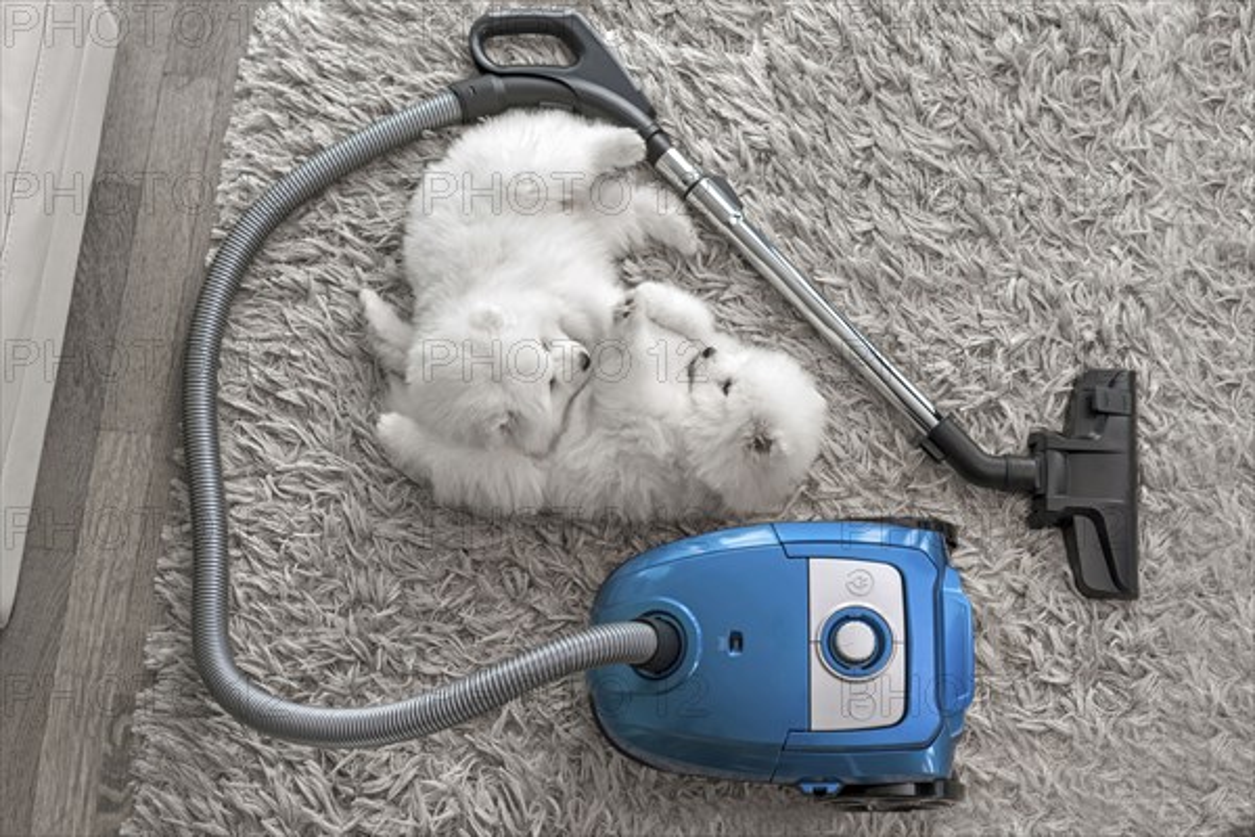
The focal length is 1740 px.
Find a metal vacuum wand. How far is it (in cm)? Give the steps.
Pixel: (793, 283)
Edges: (664, 153), (933, 425)
Apparent span = √((933 − 664)² + (425 − 153)²) = 383 px
Actual span ≈ 44.3 cm
Distance from the camera = focal length × actual span ÷ apparent span = 1740 × 44.3 ÷ 383 = 201.3 cm
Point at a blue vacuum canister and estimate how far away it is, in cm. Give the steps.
Pixel: (797, 662)
Edges: (592, 620), (973, 670)
Apparent span = √((973 − 592)² + (670 − 620)²) = 384 px
Actual span ≈ 39.6 cm
Distance from the camera = focal length × actual span ÷ apparent span = 1740 × 39.6 ÷ 384 = 179.4 cm
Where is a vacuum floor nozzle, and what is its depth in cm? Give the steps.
Pixel: (1094, 484)
Edges: (1092, 369), (1094, 597)
Apparent span = √((1094 − 1092)² + (597 − 369)²) = 228 px
Actual span ≈ 26.1 cm
Distance from the camera = focal length × actual span ÷ apparent span = 1740 × 26.1 ÷ 228 = 199.2 cm
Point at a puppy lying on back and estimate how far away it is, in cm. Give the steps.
Pixel: (645, 430)
Edges: (398, 467), (820, 396)
Apparent span = √((820 − 398)² + (467 − 396)²) = 428 px
Actual span ≈ 46.6 cm
Distance from the camera = focal length × actual span ÷ apparent span = 1740 × 46.6 ÷ 428 = 189.4 cm
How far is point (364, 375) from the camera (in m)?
2.031
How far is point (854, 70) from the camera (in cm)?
211.3
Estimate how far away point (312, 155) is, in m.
2.068
